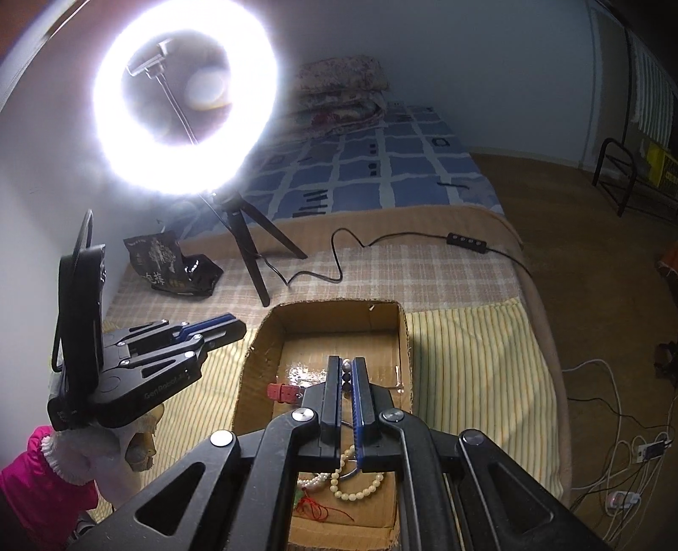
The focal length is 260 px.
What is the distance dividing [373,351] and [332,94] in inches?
36.64

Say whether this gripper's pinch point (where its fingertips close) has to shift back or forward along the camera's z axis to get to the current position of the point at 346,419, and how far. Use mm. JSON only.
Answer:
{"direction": "forward", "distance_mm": 130}

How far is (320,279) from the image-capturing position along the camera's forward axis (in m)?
0.415

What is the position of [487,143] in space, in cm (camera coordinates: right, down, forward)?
(89.1, -92.9, 121.5)

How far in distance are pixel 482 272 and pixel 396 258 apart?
0.138 meters

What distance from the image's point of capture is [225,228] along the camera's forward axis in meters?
0.607

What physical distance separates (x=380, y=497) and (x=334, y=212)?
1.706ft

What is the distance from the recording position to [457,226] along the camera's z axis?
1.409ft

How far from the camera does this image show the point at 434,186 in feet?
1.794

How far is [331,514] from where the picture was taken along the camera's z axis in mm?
202

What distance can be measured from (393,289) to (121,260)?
2.524 ft

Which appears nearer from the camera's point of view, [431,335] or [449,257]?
[431,335]

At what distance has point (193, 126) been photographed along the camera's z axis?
227mm

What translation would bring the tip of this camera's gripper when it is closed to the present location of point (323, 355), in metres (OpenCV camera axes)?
(-0.023, 0.040, 0.194)

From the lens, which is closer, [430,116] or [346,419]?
[346,419]

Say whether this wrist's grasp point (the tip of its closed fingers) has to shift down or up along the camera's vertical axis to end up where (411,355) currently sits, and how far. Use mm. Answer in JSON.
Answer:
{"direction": "down", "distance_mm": 37}

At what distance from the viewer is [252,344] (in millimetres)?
287

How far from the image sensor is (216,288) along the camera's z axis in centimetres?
45.9

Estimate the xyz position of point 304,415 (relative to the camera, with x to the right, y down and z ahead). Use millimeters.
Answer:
(-12, 39, 77)

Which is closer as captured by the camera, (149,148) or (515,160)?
(149,148)

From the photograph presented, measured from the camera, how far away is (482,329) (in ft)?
0.974

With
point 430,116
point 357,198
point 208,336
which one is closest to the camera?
point 208,336

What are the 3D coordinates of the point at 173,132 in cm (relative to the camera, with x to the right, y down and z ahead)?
(-21.0, -20.4, 22.9)

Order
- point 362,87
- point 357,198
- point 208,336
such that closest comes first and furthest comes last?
point 208,336, point 357,198, point 362,87

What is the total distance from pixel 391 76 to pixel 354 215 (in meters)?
1.152

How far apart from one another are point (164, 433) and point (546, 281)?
1080 mm

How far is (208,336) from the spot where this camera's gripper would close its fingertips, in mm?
124
